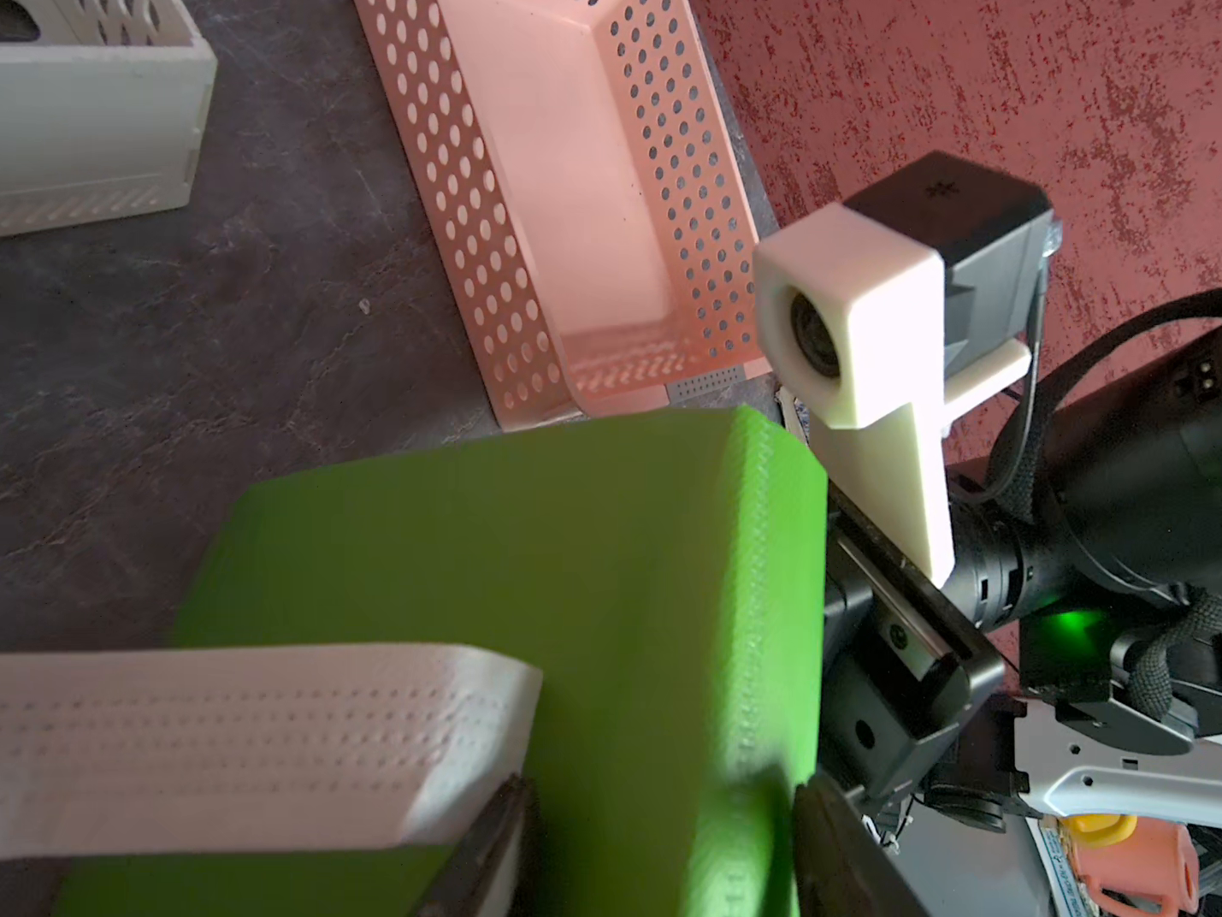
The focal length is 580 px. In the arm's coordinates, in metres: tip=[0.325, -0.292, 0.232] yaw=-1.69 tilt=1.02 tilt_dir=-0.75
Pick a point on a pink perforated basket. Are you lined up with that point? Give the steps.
Pink perforated basket: at (545, 73)
Where the gripper would land, going straight down: (667, 803)
Offset right in the picture: about 0.080 m (measured in the arm's xy plane; from this camera angle, the point appears left of the landing spot)
Offset up in the picture: about 0.391 m
Picture right, in the arm's axes = (cos(yaw), sin(yaw)) = (cos(-1.69), sin(-1.69)) = (-0.119, -0.993)
Picture up, in the arm's axes = (-sin(yaw), cos(yaw)) = (0.993, -0.119)
Move = offset right * picture right + offset up * picture up = 0.080 * (-0.119, -0.993) + 0.391 * (0.993, -0.119) = (0.379, -0.126) m
New position = tip + move = (0.325, -0.292) + (0.379, -0.126) = (0.704, -0.418) m
Length of the move = sqrt(0.379^2 + (-0.126)^2) = 0.399 m
Lined up (within 0.02 m)? 0.399 >= 0.02, so no
